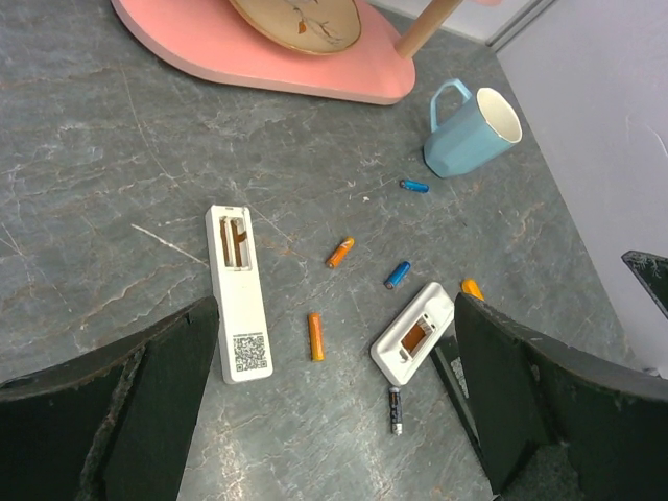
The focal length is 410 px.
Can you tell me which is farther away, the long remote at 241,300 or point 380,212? point 380,212
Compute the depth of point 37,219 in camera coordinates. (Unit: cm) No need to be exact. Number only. 29
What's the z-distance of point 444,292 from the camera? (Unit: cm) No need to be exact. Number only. 47
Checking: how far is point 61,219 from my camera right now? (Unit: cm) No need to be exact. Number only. 30
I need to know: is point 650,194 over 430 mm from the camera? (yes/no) yes
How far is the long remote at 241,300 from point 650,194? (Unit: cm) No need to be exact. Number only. 73
